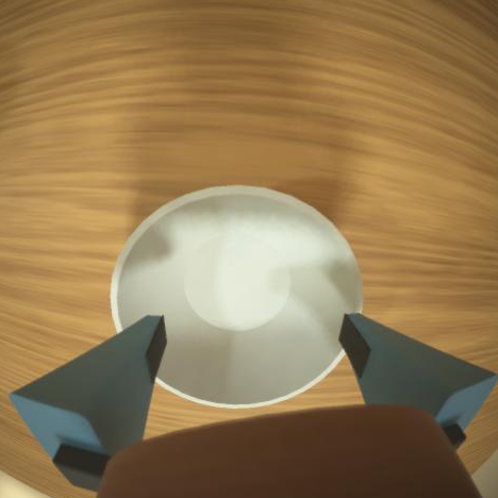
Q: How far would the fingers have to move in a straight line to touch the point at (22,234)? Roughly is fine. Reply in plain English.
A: The point at (22,234) lies roughly 16 centimetres from the fingertips.
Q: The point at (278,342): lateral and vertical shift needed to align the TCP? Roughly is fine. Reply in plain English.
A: The gripper is lined up with the point at (278,342) once it moves 2 centimetres right and 3 centimetres down.
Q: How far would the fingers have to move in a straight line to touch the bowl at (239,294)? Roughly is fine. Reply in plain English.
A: The separation between the fingertips and the bowl measures 4 centimetres.
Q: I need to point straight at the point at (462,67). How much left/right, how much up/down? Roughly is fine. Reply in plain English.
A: The lateral and vertical move bringing the gripper in line with the point at (462,67) is 14 centimetres right and 14 centimetres up.
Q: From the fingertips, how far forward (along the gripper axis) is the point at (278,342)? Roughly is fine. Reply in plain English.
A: Only counting the approach direction, the point at (278,342) is forward of the fingertip plane by 3 centimetres.
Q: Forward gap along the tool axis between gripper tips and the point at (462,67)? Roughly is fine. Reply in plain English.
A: Ignoring sideways offset, the point at (462,67) is ahead of the fingertips along the tool axis by 5 centimetres.
